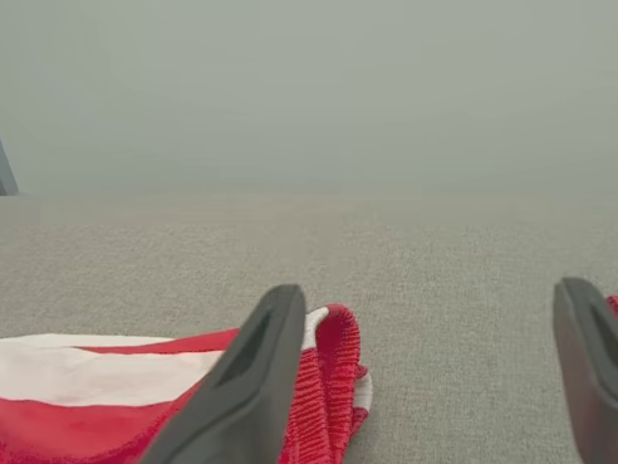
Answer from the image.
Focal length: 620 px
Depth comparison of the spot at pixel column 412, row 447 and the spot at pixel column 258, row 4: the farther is the spot at pixel column 258, row 4.
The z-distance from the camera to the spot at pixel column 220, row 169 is 96.2 cm.
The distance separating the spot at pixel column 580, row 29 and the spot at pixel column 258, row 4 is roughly 42.3 cm.
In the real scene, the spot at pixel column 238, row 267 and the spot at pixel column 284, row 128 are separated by 48.3 cm, point to point.
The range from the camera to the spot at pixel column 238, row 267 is 45.4 cm.
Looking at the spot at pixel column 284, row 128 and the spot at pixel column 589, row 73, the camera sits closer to the spot at pixel column 589, row 73.
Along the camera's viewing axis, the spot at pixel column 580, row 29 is 73.6 cm out.
